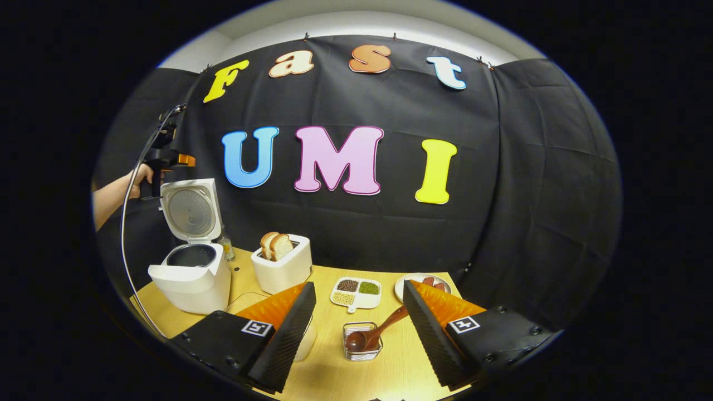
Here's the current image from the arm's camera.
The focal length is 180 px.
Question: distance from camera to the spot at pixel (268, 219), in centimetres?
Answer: ~74.9 centimetres

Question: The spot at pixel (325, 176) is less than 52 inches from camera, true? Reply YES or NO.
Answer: YES

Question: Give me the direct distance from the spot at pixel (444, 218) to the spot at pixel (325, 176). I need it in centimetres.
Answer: ~55.8 centimetres

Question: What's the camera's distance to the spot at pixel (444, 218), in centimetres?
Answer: ~74.0 centimetres

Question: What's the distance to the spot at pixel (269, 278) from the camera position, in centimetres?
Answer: ~43.4 centimetres

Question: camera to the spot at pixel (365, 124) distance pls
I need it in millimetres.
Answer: ~651 millimetres

